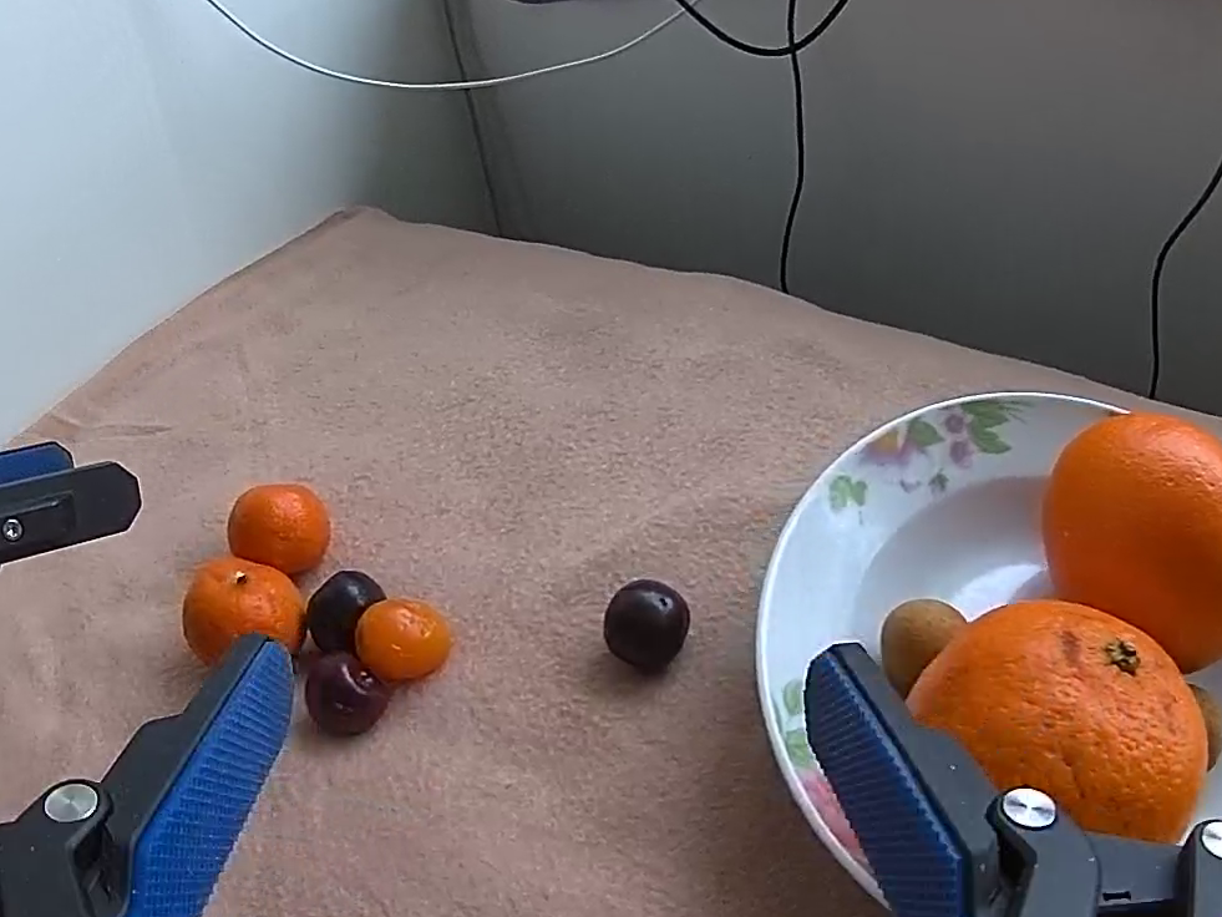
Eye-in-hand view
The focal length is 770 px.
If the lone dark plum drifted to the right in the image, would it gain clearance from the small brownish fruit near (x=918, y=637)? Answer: no
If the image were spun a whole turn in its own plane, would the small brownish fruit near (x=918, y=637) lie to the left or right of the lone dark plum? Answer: right
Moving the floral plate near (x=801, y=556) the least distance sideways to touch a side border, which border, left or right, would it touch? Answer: right
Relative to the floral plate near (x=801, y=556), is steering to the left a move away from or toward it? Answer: away from
